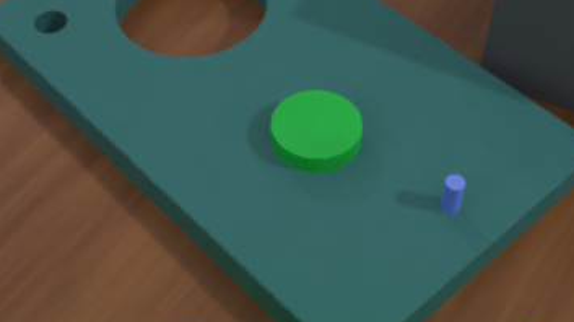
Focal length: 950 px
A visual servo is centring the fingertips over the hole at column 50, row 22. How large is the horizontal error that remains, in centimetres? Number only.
20
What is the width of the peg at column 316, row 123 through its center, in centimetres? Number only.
3
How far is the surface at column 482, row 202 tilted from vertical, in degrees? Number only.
90
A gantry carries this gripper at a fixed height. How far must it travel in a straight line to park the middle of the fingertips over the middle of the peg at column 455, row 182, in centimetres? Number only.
12
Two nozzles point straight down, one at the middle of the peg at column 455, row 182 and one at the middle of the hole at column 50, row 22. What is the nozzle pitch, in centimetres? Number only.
14
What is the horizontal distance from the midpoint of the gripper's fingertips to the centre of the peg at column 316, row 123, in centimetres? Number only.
14
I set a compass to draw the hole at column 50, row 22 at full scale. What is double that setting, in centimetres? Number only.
1
